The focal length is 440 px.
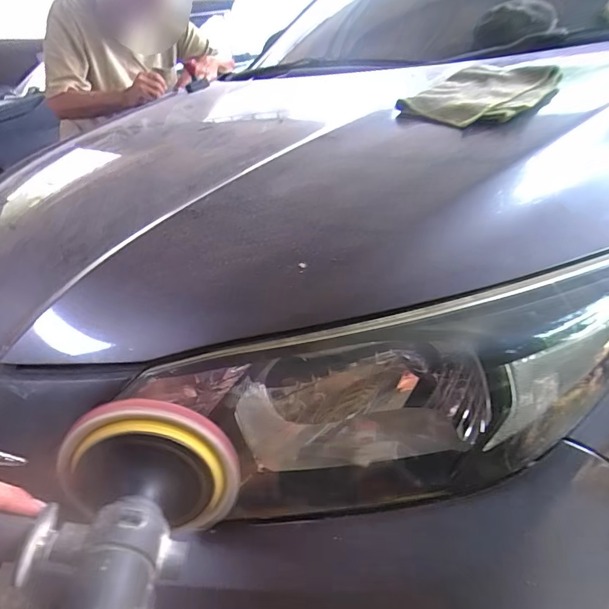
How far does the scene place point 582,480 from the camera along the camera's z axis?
0.350 meters

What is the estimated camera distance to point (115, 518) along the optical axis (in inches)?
11.77

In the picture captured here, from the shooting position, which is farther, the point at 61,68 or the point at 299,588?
the point at 61,68

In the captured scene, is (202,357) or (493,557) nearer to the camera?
(493,557)

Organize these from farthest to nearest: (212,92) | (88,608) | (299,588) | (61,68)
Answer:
1. (61,68)
2. (212,92)
3. (299,588)
4. (88,608)

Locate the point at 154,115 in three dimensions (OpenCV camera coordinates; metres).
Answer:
(-0.415, -0.523, 1.215)

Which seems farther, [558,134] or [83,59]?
[83,59]

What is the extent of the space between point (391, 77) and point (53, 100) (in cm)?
111.1

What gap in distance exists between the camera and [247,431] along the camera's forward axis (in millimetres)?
456

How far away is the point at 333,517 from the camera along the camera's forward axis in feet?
1.245

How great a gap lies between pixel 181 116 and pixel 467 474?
3.633 feet

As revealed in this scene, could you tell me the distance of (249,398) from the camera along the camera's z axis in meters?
0.446

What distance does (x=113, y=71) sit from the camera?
1398 mm

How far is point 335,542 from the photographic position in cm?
37.2

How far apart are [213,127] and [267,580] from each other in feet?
3.351

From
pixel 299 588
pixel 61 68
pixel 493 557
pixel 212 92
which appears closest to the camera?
pixel 493 557

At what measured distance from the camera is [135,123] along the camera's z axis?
47.79 inches

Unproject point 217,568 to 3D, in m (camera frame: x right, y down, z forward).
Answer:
(-0.079, 0.238, 0.396)

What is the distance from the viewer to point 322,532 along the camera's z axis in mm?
377

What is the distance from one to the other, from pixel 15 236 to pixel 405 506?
1356 mm

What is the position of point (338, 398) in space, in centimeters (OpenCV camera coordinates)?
(3.6, 9.8, 45.6)

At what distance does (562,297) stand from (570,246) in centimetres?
4.9

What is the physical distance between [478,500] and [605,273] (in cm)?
22.8
